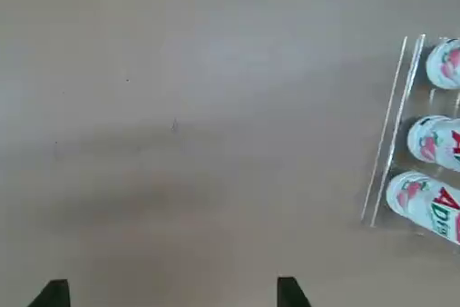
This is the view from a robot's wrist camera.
[request] Looking down the gripper's axis, how far ahead of the tips is the pink-capped bottles at column 455, row 144?
[reply] approximately 10.5 inches
[request] Operator question: how far should I jog the arm left/right and up/down to center on the pink-capped bottles at column 455, row 144?
[reply] 12.5 inches right and 1.5 inches up
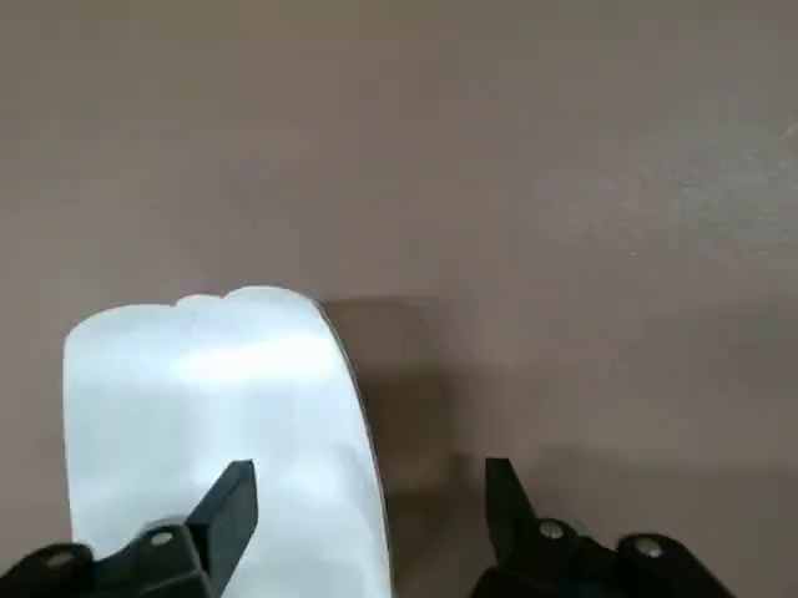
[request] Looking down the gripper's axis, how far ahead of the tips is the white box at column 211, row 424?
[reply] approximately 0.6 inches
[request] Operator question: how far should I jog the arm left/right and up/down to center on the white box at column 211, row 424?
[reply] 2.3 inches left and 0.4 inches up
